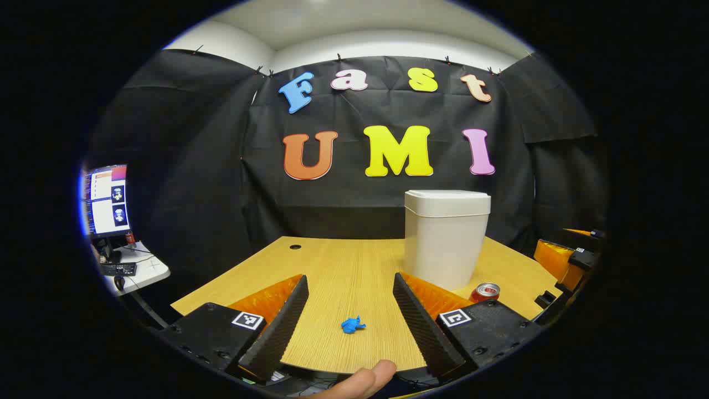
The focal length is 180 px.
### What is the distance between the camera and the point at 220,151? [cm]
67.4cm

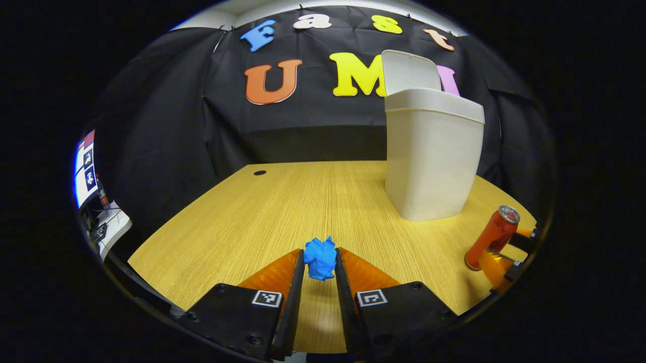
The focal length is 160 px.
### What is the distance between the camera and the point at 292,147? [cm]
70.1cm

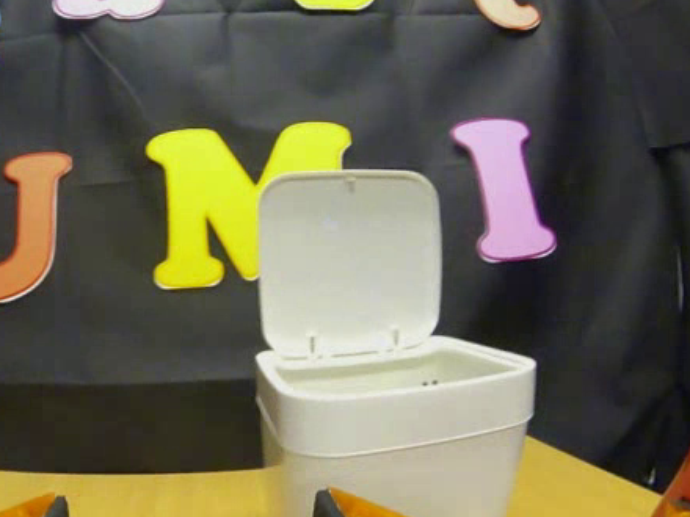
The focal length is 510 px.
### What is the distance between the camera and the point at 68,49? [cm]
76.3cm

